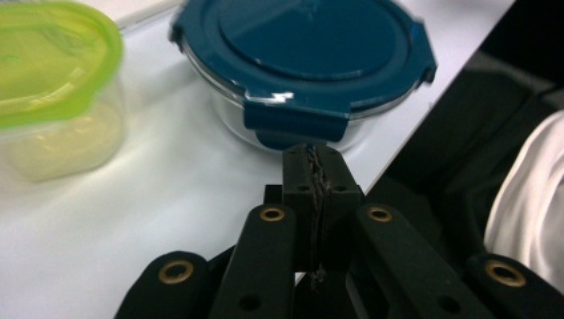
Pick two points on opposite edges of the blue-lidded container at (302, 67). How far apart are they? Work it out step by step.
Real size ≈ 13.3 cm
Edges: (200, 76), (435, 76)
Apparent size = 435 - 200 = 235 px
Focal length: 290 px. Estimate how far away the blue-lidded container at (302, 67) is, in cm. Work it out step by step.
Depth = focal length · real size / apparent size = 290 · 13.3 / 235 = 16.4 cm
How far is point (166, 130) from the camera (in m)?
0.201
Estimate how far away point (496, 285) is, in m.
0.054
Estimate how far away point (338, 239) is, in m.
0.082
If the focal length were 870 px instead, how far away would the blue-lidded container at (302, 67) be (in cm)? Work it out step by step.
Depth = focal length · real size / apparent size = 870 · 13.3 / 235 = 49.2 cm
